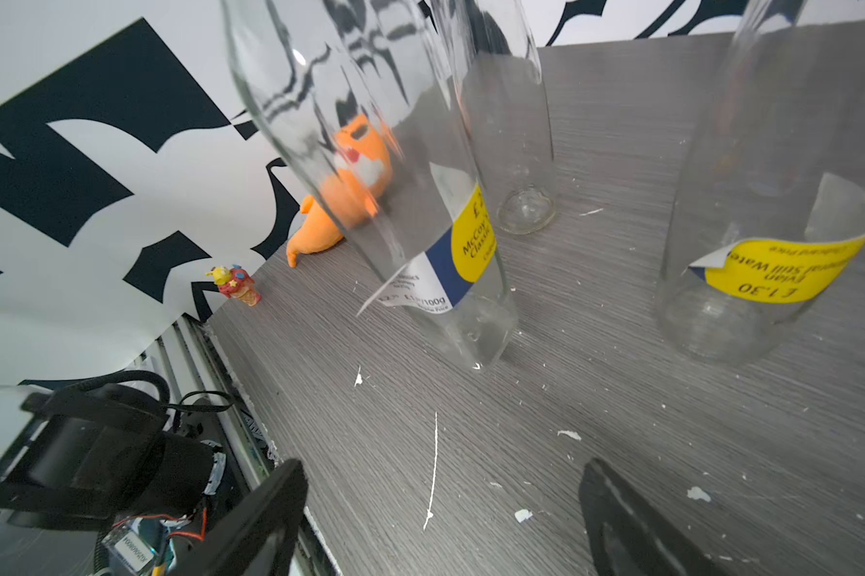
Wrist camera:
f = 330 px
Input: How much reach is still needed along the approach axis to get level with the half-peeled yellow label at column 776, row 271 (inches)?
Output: 2.7 in
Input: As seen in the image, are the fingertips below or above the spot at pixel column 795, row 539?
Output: above
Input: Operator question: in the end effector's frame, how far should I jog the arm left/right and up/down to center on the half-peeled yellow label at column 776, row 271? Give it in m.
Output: right by 0.142 m / up by 0.030 m
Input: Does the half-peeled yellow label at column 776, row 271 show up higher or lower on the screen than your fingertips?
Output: higher
